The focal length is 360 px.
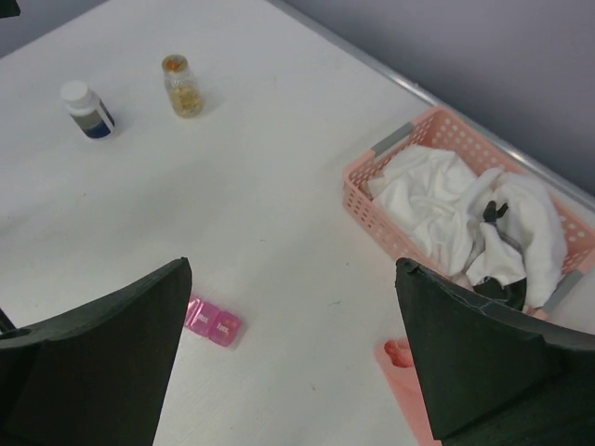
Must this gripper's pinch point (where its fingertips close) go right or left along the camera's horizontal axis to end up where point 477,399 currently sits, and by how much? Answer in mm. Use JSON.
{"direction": "right", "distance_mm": 44}

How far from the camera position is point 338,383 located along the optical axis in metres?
0.455

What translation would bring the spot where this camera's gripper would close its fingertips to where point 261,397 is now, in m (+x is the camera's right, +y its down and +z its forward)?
(-0.042, 0.196, 0.295)

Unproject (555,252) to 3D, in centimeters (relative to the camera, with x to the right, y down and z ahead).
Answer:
(31.2, 3.4, 43.5)

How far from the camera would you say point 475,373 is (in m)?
0.085

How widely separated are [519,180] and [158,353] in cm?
49.8

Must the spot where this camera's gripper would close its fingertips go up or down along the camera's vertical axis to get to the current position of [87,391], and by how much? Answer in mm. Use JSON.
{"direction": "down", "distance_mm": 19}

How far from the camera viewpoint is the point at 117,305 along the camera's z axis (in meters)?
0.094

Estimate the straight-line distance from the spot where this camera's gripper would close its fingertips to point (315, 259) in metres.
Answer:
0.374

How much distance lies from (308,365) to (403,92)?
1.646 feet

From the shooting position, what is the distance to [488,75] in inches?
23.39

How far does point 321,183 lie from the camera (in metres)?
0.574

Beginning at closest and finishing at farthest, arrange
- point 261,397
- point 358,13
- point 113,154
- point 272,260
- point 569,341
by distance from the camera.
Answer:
point 569,341
point 261,397
point 272,260
point 113,154
point 358,13

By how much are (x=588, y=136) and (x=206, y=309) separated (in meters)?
0.622

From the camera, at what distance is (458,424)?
0.094 meters

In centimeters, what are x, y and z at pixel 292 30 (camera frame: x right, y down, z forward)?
(-1.0, -38.6, 71.8)

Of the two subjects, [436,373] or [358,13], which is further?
[358,13]

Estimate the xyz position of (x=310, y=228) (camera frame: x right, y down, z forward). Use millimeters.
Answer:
(20, 6, 542)

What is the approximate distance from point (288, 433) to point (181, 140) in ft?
1.502

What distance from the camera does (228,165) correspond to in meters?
0.580

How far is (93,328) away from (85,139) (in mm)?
613

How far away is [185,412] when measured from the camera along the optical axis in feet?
1.424

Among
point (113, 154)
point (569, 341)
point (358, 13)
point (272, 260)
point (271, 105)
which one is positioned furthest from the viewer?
point (358, 13)

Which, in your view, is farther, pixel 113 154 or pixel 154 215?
pixel 113 154

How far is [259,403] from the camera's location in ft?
1.448

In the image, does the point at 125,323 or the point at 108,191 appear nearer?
the point at 125,323

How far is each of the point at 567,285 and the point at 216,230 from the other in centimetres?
46.2
